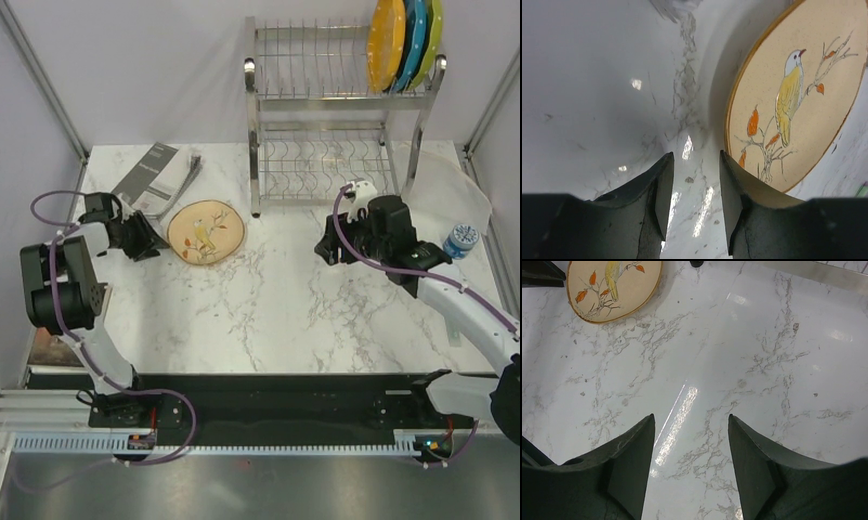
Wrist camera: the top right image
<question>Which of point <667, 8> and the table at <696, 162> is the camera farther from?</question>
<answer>The table at <696, 162>.</answer>
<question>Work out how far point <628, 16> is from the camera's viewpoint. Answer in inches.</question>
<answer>About 4.1 in.</answer>
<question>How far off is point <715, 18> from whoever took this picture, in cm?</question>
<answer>About 13.2 cm.</answer>
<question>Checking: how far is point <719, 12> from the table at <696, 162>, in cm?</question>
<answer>About 11.1 cm.</answer>
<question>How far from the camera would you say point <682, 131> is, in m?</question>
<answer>About 0.154 m.</answer>
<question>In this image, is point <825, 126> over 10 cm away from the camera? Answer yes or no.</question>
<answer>Yes.</answer>
